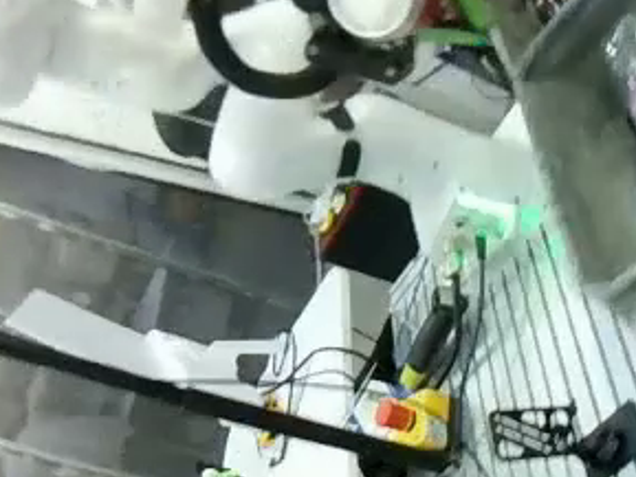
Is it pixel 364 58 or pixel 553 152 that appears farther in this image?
pixel 553 152

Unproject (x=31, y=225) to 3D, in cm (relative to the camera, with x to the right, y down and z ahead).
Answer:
(-154.7, -8.0, 415.0)

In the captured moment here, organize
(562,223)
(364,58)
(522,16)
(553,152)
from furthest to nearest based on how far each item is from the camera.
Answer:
(522,16)
(553,152)
(562,223)
(364,58)

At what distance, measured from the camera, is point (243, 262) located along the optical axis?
4722mm

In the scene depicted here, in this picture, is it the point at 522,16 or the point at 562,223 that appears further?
the point at 522,16

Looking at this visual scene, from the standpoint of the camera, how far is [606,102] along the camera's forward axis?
608 mm

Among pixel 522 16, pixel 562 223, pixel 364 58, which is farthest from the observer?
pixel 522 16

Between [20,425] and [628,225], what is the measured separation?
11.428ft

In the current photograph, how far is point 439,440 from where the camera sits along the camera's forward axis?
97.2 cm

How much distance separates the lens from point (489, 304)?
100.7 cm

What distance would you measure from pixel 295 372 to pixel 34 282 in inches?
117.97

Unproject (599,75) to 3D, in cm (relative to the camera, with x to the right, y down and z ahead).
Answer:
(22.4, -13.4, 61.0)

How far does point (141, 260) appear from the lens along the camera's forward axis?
4383mm

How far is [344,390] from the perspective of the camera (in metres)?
1.16

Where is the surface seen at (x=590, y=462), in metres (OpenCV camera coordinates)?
(0.257, 0.215, 0.713)

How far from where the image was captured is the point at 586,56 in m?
0.61

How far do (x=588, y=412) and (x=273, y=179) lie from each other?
489 millimetres

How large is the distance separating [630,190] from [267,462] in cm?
96.3

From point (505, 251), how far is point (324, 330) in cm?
39.2

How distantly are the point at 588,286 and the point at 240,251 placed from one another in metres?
4.40

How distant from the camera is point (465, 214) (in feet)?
3.29

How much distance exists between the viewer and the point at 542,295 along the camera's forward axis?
89.9 centimetres
